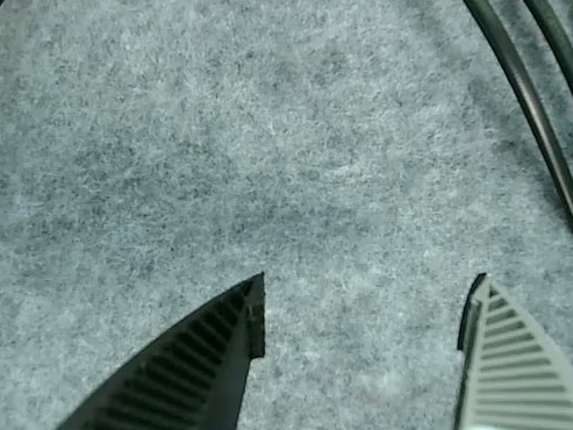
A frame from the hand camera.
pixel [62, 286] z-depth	16.8 centimetres
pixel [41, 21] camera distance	16.4 centimetres
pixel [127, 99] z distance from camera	16.3 centimetres
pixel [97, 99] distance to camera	16.4 centimetres
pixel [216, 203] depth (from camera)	16.3 centimetres
